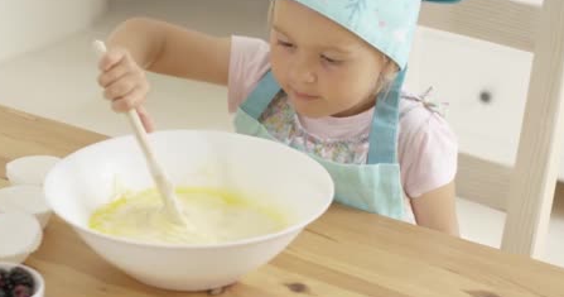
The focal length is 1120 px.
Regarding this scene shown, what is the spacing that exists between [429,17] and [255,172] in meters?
0.40

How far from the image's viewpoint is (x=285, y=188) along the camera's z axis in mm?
1282

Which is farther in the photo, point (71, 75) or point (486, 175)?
point (71, 75)

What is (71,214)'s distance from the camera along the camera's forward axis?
1188 mm

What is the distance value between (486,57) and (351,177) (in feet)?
5.28

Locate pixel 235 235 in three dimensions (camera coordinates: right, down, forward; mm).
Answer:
(-51, 95, 1218)

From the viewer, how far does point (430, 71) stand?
2991mm

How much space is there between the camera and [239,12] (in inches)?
160

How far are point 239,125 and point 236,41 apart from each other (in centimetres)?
15

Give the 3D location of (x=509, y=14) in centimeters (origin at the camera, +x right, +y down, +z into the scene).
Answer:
(30, -18, 149)

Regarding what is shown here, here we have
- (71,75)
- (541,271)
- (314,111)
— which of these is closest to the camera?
(541,271)

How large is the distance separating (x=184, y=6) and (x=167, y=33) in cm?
245

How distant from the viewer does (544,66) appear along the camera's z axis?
1.44 m

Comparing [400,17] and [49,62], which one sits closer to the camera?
[400,17]

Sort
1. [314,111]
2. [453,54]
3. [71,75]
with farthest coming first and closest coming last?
[71,75]
[453,54]
[314,111]

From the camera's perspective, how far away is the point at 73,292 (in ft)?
3.72

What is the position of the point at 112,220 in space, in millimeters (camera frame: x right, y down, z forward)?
(-188, 80, 1244)

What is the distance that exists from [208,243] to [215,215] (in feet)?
0.34

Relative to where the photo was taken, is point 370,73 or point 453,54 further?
point 453,54

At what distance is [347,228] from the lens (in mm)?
1304

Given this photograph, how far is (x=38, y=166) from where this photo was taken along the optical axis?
135 cm

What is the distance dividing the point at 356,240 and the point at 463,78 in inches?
69.0

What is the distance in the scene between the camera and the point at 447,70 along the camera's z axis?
2.97m
